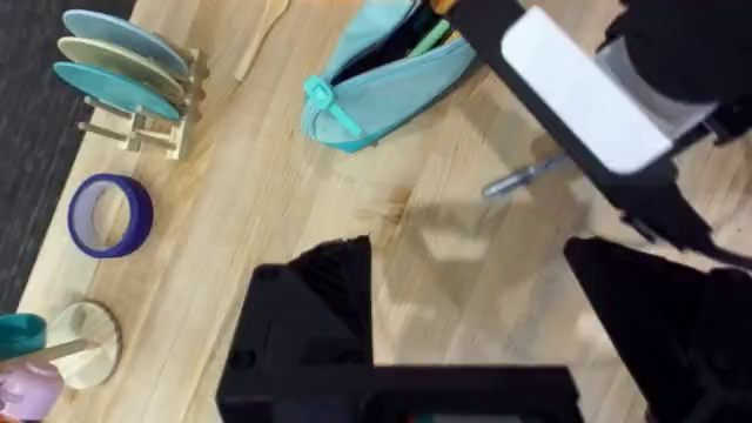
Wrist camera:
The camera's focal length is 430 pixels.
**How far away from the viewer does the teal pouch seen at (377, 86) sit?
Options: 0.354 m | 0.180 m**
0.354 m

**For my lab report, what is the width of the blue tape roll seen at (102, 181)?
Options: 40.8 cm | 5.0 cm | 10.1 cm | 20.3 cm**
10.1 cm

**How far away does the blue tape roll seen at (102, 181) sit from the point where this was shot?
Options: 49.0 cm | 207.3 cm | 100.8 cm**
49.0 cm

